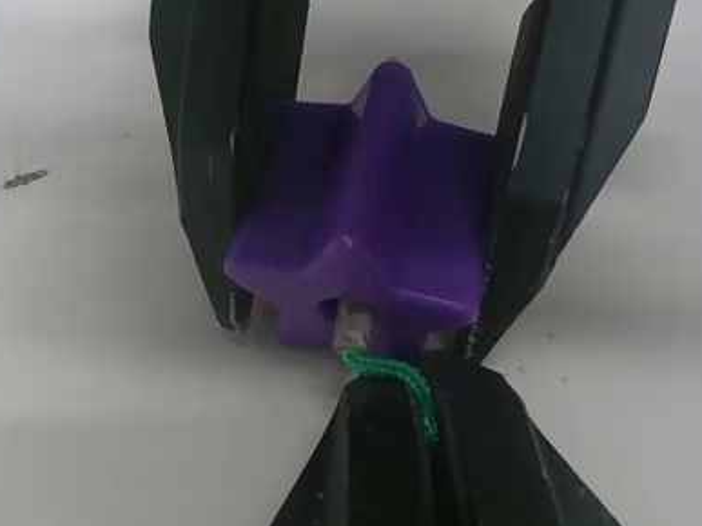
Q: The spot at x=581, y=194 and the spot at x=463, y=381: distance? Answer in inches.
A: 1.1 in
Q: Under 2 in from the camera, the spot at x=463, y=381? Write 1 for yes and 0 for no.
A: 0
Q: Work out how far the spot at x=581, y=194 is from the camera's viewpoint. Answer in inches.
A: 3.5 in
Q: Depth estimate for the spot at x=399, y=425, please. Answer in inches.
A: 3.1 in
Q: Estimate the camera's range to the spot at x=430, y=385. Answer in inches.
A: 3.4 in
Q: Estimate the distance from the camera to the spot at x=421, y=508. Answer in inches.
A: 2.5 in
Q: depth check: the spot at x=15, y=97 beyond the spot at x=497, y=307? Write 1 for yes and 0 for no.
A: 1
